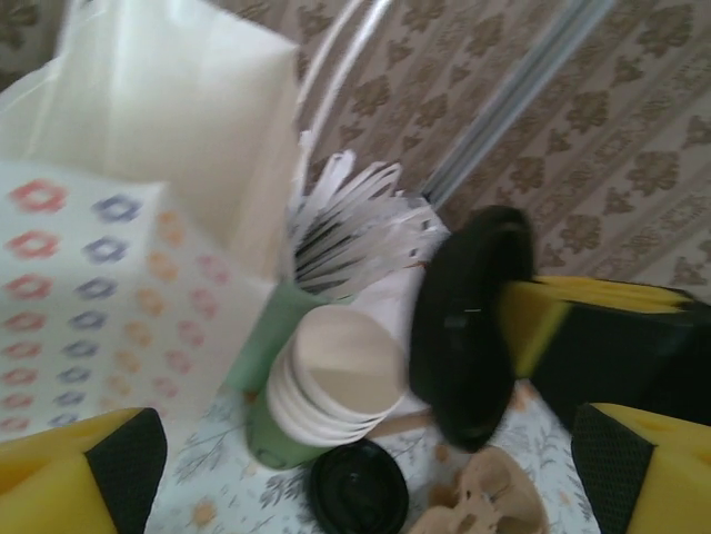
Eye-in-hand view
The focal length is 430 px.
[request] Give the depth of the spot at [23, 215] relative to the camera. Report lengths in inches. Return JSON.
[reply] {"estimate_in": 5.6}
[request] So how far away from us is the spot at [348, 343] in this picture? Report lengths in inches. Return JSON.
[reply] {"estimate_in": 13.6}
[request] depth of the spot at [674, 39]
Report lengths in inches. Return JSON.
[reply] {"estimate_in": 23.5}
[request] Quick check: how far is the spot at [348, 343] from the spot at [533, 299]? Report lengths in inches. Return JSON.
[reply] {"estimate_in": 7.9}
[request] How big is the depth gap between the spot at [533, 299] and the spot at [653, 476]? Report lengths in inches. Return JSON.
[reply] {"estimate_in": 3.8}
